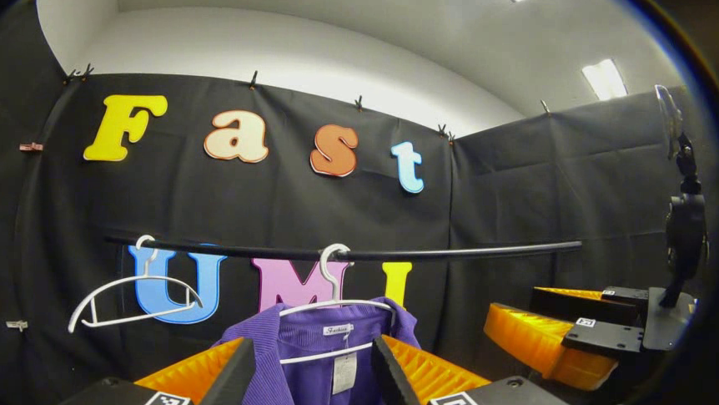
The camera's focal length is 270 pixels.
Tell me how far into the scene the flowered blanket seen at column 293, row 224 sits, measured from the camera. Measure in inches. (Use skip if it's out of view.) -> skip
How far away from the viewer does pixel column 286, row 245 sit, in inches? -> 34.1 inches
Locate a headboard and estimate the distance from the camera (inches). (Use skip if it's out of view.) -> skip
Pixel column 298, row 334 is it farther from camera than pixel column 278, row 164? Reply YES or NO. -> NO
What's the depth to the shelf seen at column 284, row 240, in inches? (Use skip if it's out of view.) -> skip
